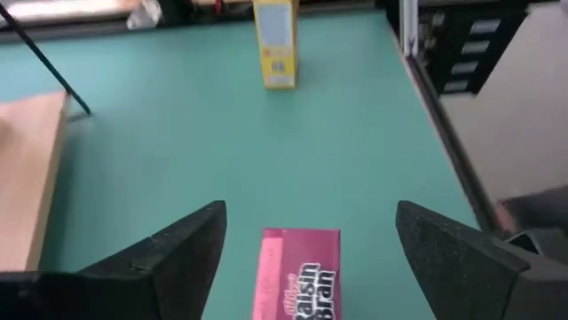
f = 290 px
For alignment with the yellow box at (272, 31), how much vertical motion in the tool frame does the gripper need? I need it in inches. Use signs: + is up.
=> 3.3
How far are the pincers' tips from the pink raisin bran box at (296, 292)? I need it in inches.
=> 1.7
How far must the jaws travel forward to reach the level of the yellow box at (272, 31)? I need it in inches.
=> 10.2
Looking at the image, how far left or right of the fingertips is the yellow box at (272, 31)? I need it in inches. Positive means right.
=> -1.1
